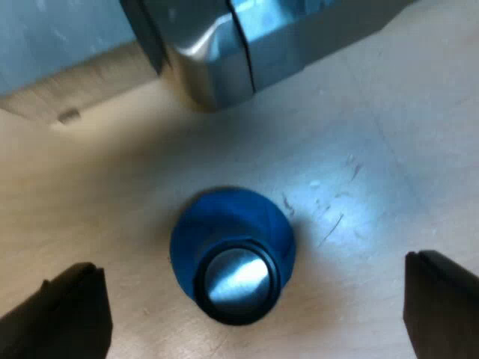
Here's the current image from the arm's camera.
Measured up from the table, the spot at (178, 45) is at 0.05 m.
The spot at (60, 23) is 0.05 m above the table.
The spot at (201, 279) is 0.07 m above the table.
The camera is 0.19 m above the table.
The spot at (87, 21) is 0.05 m above the table.
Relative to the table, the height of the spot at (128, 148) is 0.00 m.
